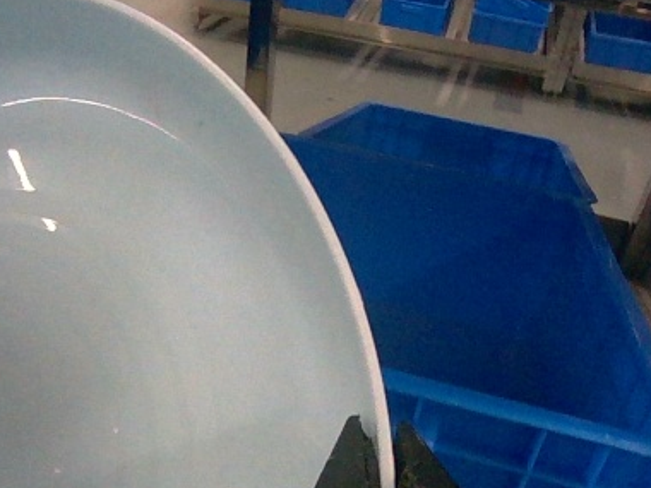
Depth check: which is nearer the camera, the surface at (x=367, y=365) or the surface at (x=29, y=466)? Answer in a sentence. Between the surface at (x=367, y=365) and the surface at (x=29, y=466), the one closer to the camera is the surface at (x=367, y=365).
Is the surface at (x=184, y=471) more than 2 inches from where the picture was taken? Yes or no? yes
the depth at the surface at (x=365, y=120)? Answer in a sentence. The camera is separated from the surface at (x=365, y=120) by 41.8 inches.
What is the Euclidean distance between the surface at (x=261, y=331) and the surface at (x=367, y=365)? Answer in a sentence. The surface at (x=261, y=331) and the surface at (x=367, y=365) sit about 1.1 inches from each other.
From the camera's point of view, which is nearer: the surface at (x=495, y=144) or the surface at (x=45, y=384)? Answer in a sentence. In the comparison between the surface at (x=495, y=144) and the surface at (x=45, y=384), the closer to the camera is the surface at (x=45, y=384).
